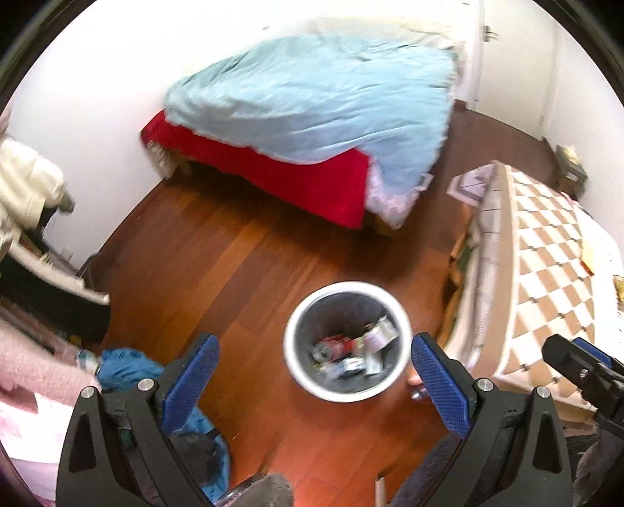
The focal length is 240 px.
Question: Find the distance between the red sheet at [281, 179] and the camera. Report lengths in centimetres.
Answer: Approx. 85.9 centimetres.

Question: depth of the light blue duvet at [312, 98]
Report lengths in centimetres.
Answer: Approx. 52.4 centimetres.

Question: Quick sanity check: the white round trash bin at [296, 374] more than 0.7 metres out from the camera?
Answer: No.

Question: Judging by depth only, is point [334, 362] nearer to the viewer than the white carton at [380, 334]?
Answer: No.

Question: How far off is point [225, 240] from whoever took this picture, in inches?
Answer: Approx. 39.6 inches.

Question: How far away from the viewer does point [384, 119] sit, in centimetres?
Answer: Approx. 45.7 centimetres.

